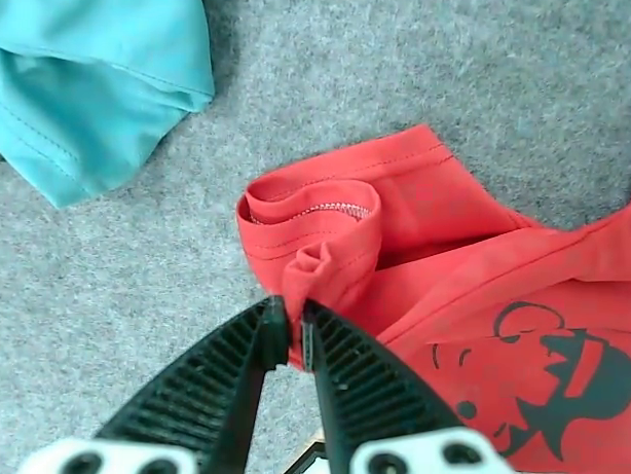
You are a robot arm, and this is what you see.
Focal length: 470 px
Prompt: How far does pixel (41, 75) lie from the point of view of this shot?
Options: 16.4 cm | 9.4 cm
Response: 16.4 cm

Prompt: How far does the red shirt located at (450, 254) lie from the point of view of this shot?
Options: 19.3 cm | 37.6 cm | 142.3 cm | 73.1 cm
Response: 19.3 cm

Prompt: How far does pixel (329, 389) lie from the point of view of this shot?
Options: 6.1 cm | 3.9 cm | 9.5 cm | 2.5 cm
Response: 9.5 cm

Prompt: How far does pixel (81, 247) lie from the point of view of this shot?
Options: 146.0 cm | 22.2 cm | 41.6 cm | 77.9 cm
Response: 22.2 cm

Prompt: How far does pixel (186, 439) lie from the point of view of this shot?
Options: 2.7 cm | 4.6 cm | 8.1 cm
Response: 8.1 cm

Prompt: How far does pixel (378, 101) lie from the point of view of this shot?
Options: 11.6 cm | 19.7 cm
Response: 19.7 cm

